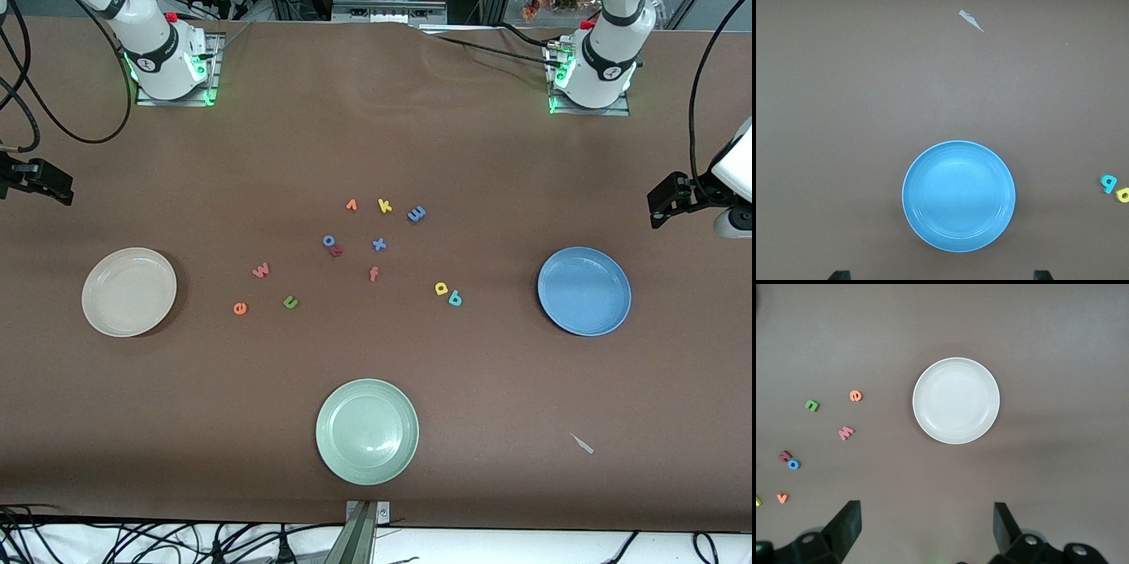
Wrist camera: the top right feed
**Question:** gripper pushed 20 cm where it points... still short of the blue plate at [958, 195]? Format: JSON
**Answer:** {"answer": true}

